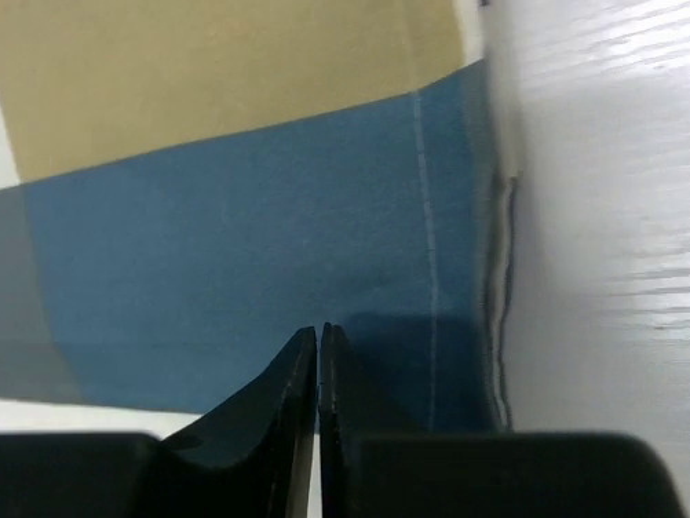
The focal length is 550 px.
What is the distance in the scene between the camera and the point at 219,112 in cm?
16.4

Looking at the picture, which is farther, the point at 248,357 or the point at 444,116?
the point at 248,357

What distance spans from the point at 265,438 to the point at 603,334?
0.326 ft

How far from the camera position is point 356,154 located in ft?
0.48

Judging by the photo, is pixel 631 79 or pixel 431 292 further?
pixel 431 292

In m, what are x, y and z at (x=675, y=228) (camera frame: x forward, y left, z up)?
(0.125, -0.076, 0.007)

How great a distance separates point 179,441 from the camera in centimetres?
7.5

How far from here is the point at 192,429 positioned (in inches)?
3.20

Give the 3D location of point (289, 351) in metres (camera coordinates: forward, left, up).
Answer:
(0.120, 0.012, -0.021)

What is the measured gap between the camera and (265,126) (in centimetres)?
15.7

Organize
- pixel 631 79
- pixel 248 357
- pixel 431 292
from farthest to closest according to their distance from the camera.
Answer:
pixel 248 357 > pixel 431 292 > pixel 631 79

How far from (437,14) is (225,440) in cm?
10.7

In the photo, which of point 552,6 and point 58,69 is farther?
point 58,69

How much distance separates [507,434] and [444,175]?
0.351 ft

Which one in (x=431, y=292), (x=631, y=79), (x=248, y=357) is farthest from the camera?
(x=248, y=357)

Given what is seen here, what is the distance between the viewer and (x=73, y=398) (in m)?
0.23

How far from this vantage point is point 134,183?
184 millimetres

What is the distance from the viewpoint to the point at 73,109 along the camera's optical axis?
191 millimetres

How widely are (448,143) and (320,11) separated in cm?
5.0

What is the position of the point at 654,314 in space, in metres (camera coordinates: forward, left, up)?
(0.131, -0.075, -0.014)

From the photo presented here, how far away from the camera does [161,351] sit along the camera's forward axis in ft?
0.64

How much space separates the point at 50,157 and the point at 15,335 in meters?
0.09
